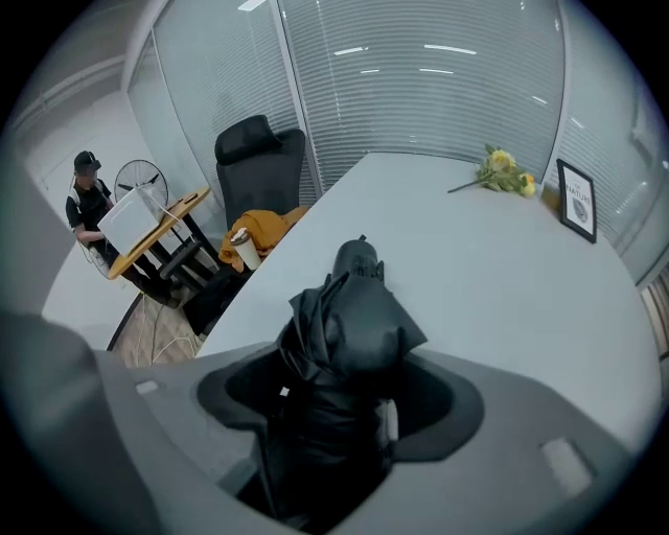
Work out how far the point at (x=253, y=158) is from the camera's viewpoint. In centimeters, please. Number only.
62.8
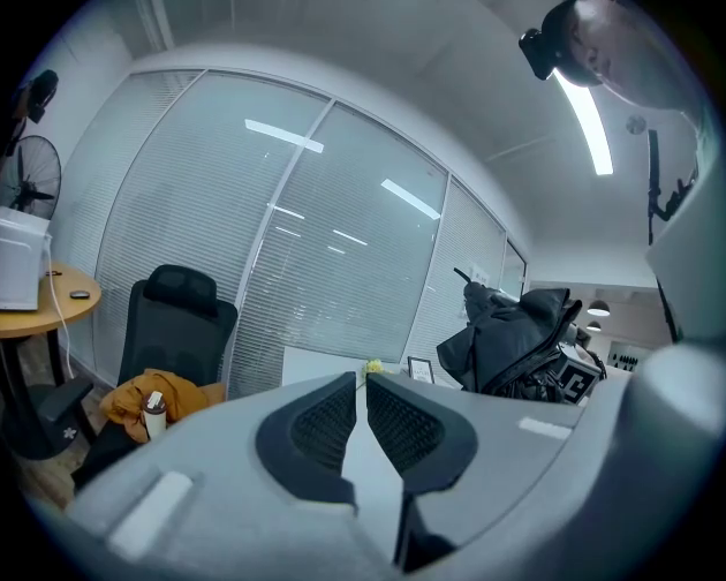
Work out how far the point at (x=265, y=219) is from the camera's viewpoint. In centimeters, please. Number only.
80.7
